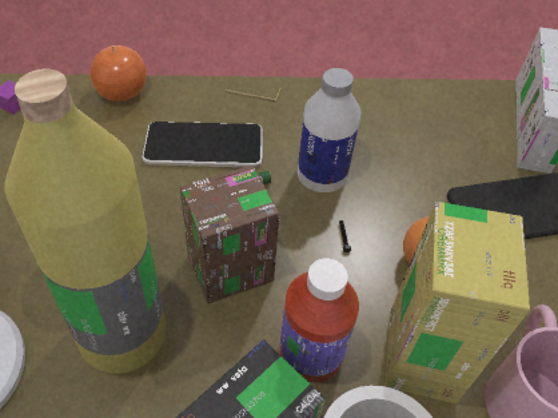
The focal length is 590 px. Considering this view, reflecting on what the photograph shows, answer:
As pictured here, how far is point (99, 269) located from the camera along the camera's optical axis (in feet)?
1.343

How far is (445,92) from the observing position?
31.95 inches

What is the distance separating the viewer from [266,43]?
2.004 m

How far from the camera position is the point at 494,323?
17.21 inches

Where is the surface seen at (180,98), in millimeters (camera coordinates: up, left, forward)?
(149, 132, 783)

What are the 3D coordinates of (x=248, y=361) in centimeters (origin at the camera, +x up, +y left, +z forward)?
(-12.7, 2.6, 49.8)

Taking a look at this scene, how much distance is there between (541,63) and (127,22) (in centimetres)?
164.8

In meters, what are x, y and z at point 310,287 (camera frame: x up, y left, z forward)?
(-0.061, -0.023, 0.467)

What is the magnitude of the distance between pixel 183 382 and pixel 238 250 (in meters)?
0.132

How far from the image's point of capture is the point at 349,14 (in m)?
2.126

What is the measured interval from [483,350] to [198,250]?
0.250 metres

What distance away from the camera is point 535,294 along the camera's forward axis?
2.060 ft

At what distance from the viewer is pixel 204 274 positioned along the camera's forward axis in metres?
0.553

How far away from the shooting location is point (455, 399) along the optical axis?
0.545 m

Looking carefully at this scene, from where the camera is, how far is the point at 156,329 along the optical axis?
53.5 cm
